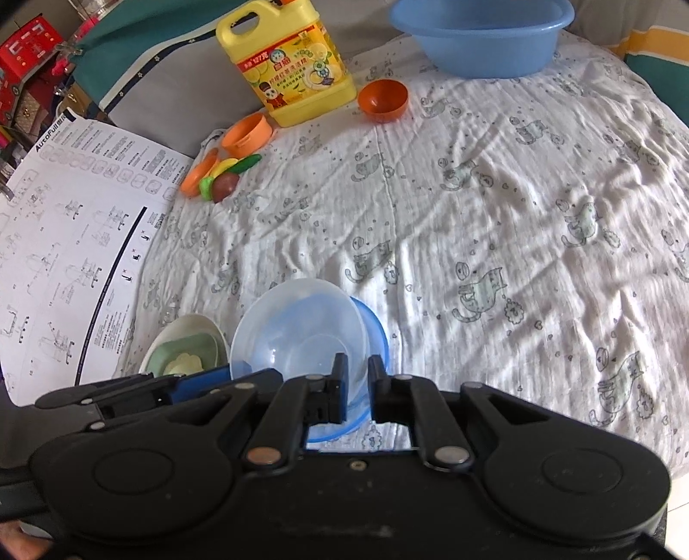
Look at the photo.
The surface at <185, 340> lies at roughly 12.5 inches from the camera.
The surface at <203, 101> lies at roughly 22.5 inches from the camera.
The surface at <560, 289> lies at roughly 7.7 inches from the camera.
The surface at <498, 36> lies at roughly 9.8 inches from the camera.
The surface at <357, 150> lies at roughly 14.6 inches from the camera.
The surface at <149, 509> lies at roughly 1.4 inches from the camera.
